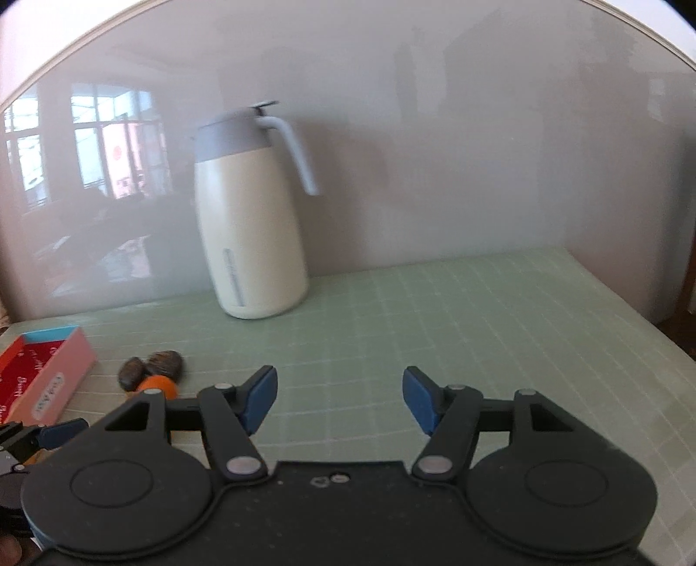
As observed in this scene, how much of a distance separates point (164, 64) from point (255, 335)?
45.4 centimetres

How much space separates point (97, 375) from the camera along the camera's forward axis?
12.99 inches

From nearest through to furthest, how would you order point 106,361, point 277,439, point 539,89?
point 277,439, point 106,361, point 539,89

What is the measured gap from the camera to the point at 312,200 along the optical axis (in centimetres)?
47.7

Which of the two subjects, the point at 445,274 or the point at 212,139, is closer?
the point at 212,139

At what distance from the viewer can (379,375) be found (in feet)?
0.979

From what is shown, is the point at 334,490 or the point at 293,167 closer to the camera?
the point at 334,490

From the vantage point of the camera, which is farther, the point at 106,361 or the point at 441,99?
the point at 441,99

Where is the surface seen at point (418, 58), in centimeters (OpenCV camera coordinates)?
(11.5, -35.4, 37.9)

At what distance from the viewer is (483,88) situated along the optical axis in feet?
1.299

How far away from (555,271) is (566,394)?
0.909 ft

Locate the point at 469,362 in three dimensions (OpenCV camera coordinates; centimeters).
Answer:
(12.4, 6.4, 29.5)

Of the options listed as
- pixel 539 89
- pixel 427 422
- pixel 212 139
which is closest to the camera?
pixel 427 422

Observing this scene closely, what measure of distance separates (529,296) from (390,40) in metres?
0.417

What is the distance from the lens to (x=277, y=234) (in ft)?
1.249

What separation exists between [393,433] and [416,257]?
0.342m

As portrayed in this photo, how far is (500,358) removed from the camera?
29.0 cm

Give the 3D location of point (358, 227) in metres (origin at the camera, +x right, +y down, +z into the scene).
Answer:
(0.026, -0.107, 0.498)

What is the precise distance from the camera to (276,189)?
1.204ft

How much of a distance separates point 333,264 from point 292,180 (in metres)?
0.149

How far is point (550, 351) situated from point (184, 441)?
357mm

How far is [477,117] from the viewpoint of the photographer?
0.419 meters

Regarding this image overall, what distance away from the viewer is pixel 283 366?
32.7 centimetres
